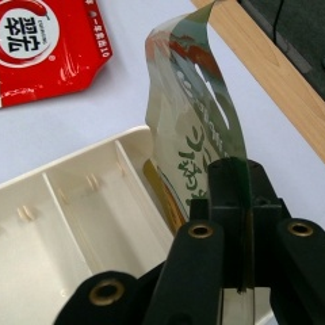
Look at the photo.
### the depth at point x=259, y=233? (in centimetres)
7.3 cm

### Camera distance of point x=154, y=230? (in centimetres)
23.8 cm

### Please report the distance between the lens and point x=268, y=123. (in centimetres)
29.1 cm

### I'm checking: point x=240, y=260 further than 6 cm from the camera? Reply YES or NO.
YES

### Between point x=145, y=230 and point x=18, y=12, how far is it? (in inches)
9.6 in

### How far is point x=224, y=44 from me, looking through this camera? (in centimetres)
32.4 cm

